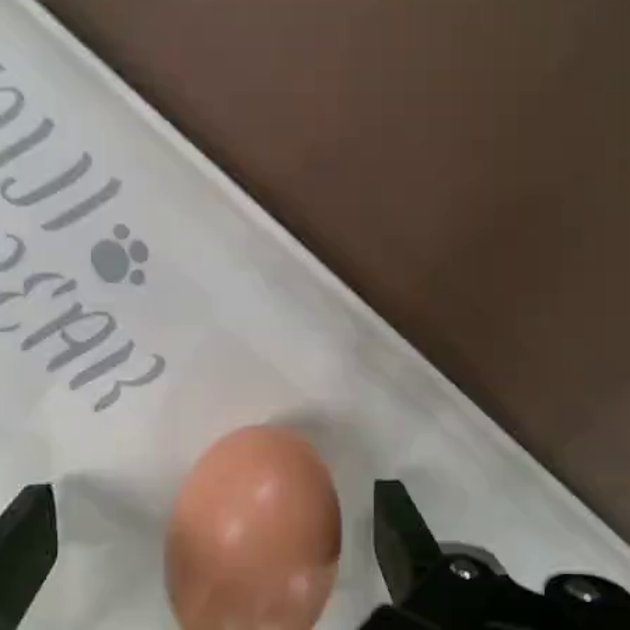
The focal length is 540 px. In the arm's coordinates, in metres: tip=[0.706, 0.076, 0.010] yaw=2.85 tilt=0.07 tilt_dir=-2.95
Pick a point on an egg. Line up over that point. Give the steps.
Egg: at (254, 518)
Spot straight below the gripper: (219, 486)
Offset right in the image ≈ 0.007 m
Offset up in the image ≈ 0.006 m (as if seen from straight overhead; perspective puts the point's pixel below the landing spot)
Image right, in the arm's axes = (cos(yaw), sin(yaw)) = (cos(2.85), sin(2.85)) = (-0.958, 0.287)
Image up, in the arm's axes = (-sin(yaw), cos(yaw)) = (-0.287, -0.958)
Move = offset right × image right + offset up × image up = 0.007 × (-0.958, 0.287) + 0.006 × (-0.287, -0.958) = (-0.008, -0.004) m
Goal = tip + move = (0.706, 0.076) + (-0.008, -0.004) = (0.698, 0.072) m
Length of the move = √((-0.008)² + (-0.004)²) = 0.009 m
Lined up to begin with (within 0.02 m)? 0.009 < 0.02, so yes
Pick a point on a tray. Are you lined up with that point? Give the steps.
Tray: at (11, 377)
Spot straight below the gripper: (219, 486)
Offset right in the image ≈ -0.057 m
Offset up in the image ≈ 0.034 m
Image right, in the arm's axes = (cos(yaw), sin(yaw)) = (cos(2.85), sin(2.85)) = (-0.958, 0.287)
Image up, in the arm's axes = (-sin(yaw), cos(yaw)) = (-0.287, -0.958)
Move = offset right × image right + offset up × image up = -0.057 × (-0.958, 0.287) + 0.034 × (-0.287, -0.958) = (0.045, -0.049) m
Goal = tip + move = (0.706, 0.076) + (0.045, -0.049) = (0.751, 0.027) m
Length of the move = √(0.045² + (-0.049)²) = 0.067 m
Lined up (within 0.02 m)? 0.067 ≥ 0.02, so no
